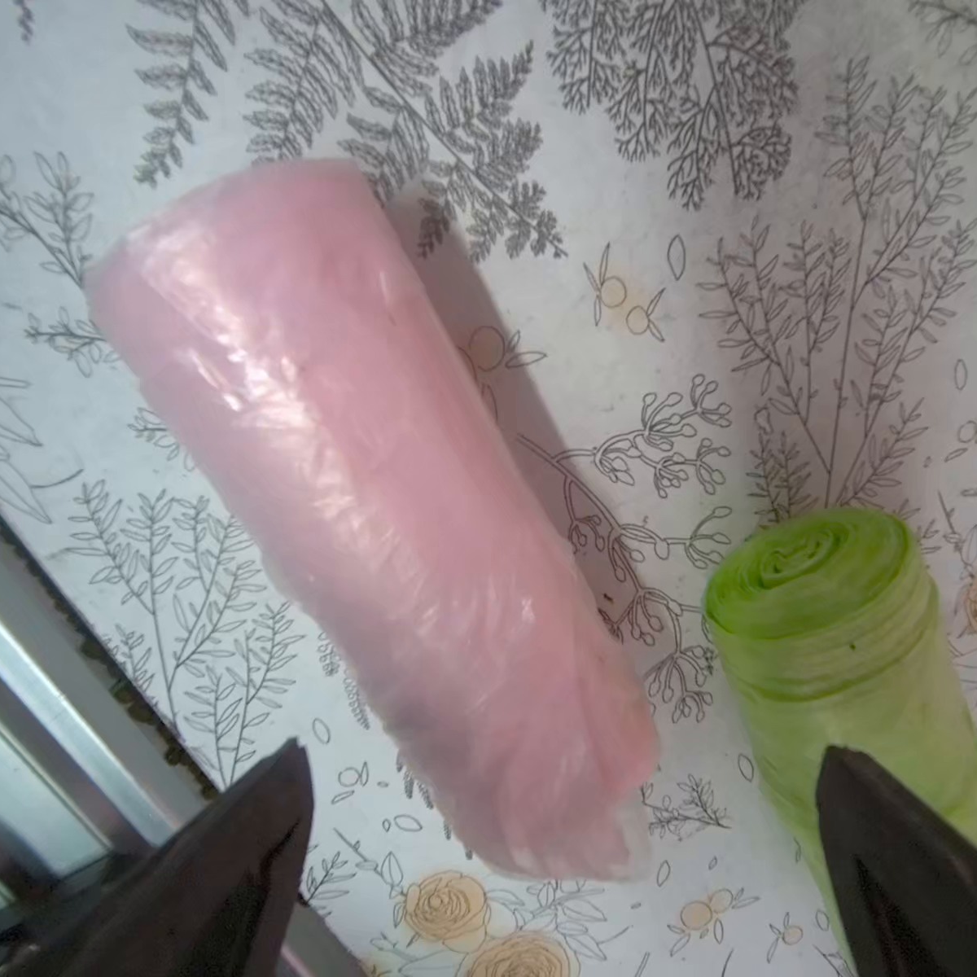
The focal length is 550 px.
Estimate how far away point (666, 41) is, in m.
0.124
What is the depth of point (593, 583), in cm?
15.7
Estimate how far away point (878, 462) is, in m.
0.160
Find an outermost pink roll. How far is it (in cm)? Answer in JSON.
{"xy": [262, 310], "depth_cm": 8.8}
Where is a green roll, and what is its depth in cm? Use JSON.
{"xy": [821, 598], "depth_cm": 12.6}
